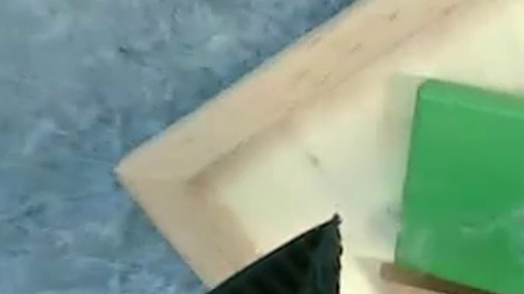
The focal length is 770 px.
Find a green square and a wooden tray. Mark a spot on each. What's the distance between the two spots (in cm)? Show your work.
Green square: pixel (507, 184), depth: about 13.4 cm
Wooden tray: pixel (301, 141), depth: about 14.7 cm
Offset across the image: about 3.8 cm
Depth offset = 14.7 - 13.4 = 1.3 cm
Total distance = sqrt(offset across the image^2 + depth offset^2) = sqrt(3.8^2 + 1.3^2) = 4.0 cm
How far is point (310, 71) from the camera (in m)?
0.136
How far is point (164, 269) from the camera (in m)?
0.160
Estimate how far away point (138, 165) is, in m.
0.144
